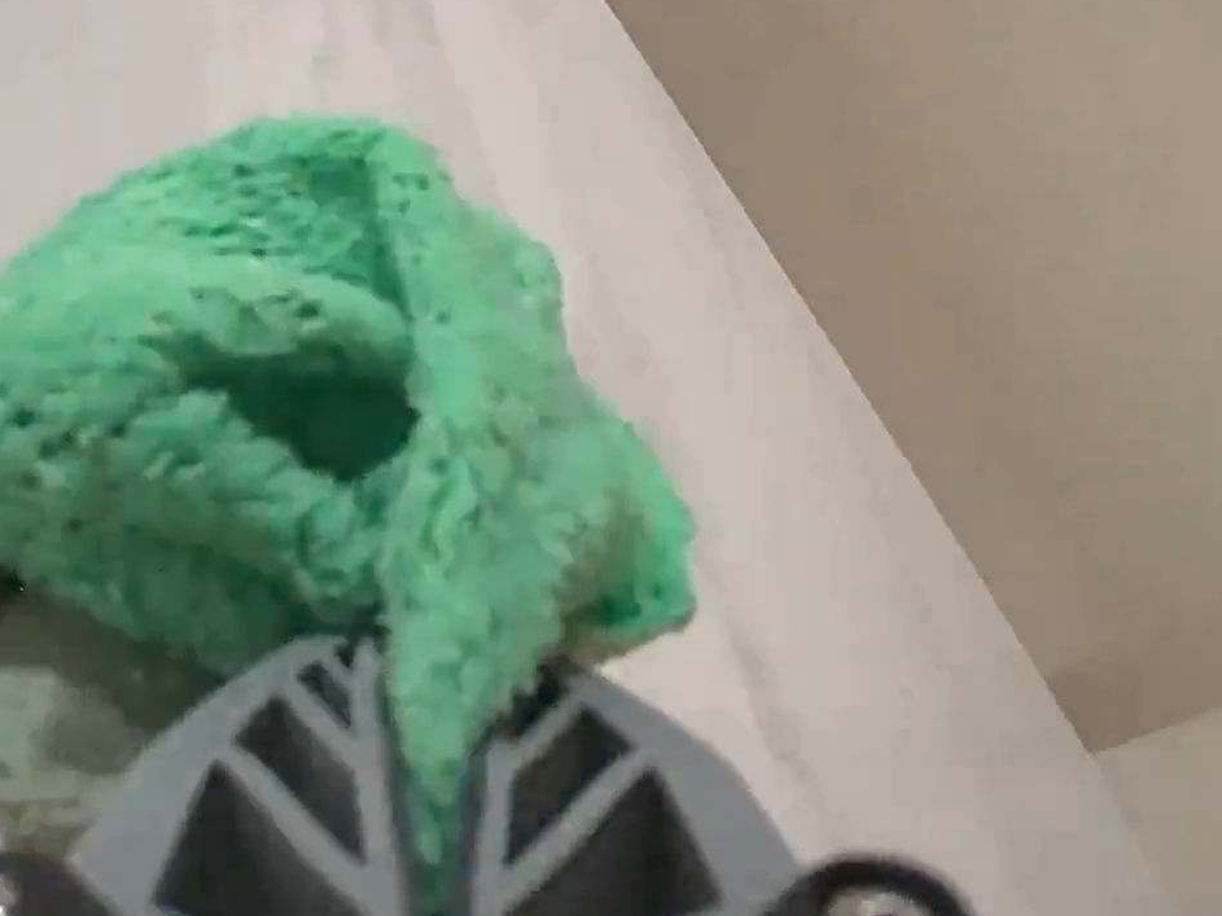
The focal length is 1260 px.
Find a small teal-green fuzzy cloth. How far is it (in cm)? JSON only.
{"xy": [253, 445], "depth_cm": 10.3}
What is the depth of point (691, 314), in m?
0.575
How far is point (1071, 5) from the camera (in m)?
0.815
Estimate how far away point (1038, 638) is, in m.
1.052
